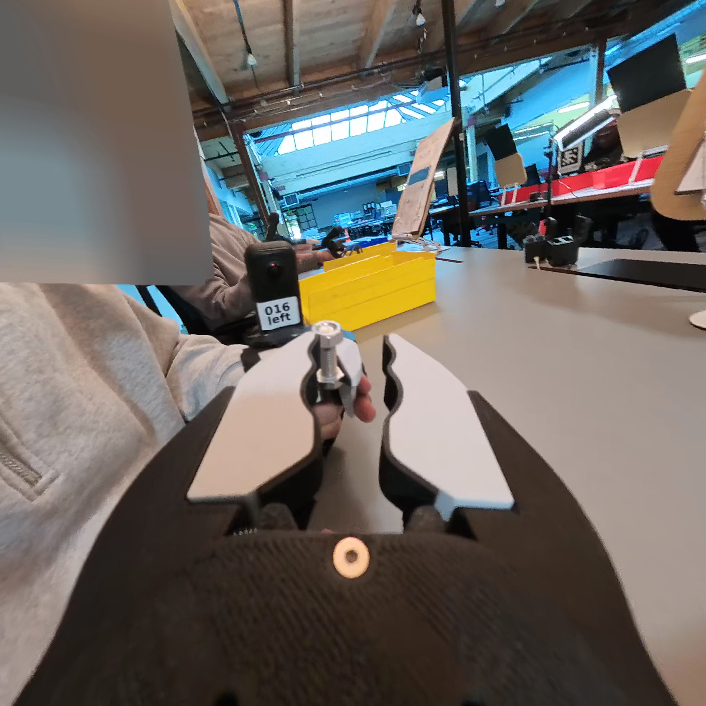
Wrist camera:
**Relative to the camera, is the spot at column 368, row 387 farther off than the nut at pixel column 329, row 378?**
yep

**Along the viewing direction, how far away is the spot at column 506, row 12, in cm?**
approx. 477.6 cm

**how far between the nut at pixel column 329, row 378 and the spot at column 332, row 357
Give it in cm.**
approx. 1.3 cm

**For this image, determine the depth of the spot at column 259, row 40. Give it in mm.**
approx. 4034 mm

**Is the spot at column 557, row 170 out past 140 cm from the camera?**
yep

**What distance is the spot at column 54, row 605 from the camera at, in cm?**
approx. 16.5 cm

